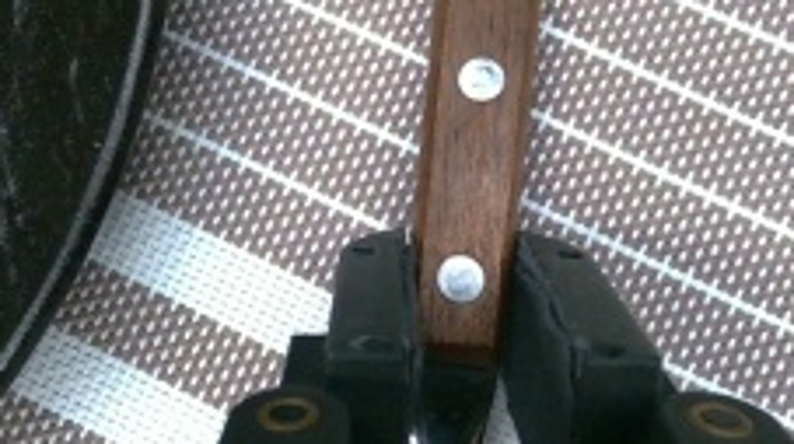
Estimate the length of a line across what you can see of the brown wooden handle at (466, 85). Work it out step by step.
True size ≈ 1.2 cm
Endpoints: (427, 82), (531, 92)
Size in the image = √((531 - 427)² + (92 - 82)²) = 104 px
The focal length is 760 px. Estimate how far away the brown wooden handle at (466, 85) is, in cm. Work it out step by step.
Distance = focal length × true size / size in the image = 760 × 1.2 / 104 = 8.8 cm
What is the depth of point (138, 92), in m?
0.10
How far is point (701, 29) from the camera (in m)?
0.12
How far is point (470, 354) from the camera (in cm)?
9.1
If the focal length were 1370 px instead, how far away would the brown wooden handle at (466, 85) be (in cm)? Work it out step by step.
Distance = focal length × true size / size in the image = 1370 × 1.2 / 104 = 15.8 cm
